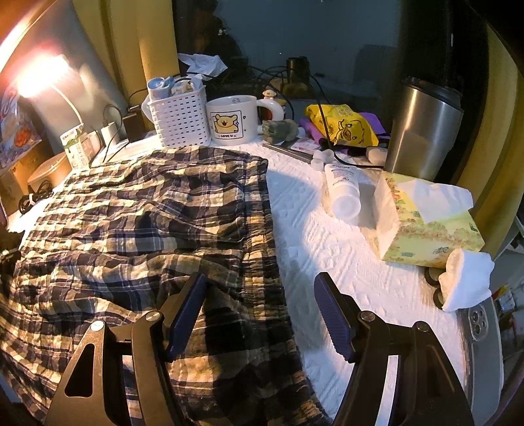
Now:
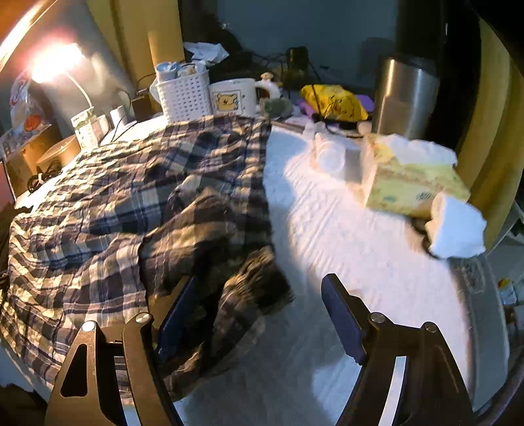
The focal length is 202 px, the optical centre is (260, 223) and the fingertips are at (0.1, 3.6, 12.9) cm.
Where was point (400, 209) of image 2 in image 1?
[416, 262]
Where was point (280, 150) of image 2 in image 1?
[287, 186]
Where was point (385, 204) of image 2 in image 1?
[402, 258]
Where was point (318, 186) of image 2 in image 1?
[331, 236]
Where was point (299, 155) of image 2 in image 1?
[310, 192]
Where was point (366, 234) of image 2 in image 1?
[381, 293]
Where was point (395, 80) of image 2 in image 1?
[416, 112]
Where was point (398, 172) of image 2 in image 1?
[420, 230]
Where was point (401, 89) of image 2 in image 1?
[422, 123]
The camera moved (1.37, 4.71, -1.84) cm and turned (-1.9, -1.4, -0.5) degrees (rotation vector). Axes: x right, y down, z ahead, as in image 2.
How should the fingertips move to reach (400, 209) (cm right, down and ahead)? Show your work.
In image 1: (416, 262)
Lens distortion: too large to triangulate
Estimated depth ≈ 16.6 cm
Right of the camera ≈ 14.0 cm
Down from the camera ≈ -1.4 cm
From the fingertips = (right, down, depth) - fingertips = (14.0, -1.4, 16.6) - (0.1, 3.6, 12.9) = (13.9, -5.0, 3.7) cm
Would the fingertips close on that exact spot? no
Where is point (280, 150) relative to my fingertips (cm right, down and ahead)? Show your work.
In image 1: (287, 186)
Lens distortion: too large to triangulate
Estimated depth ≈ 26.8 cm
Right of the camera ≈ 2.7 cm
Down from the camera ≈ -10.3 cm
From the fingertips = (right, down, depth) - fingertips = (2.7, -10.3, 26.8) - (0.1, 3.6, 12.9) = (2.6, -13.9, 13.9) cm
Would the fingertips close on that exact spot? no
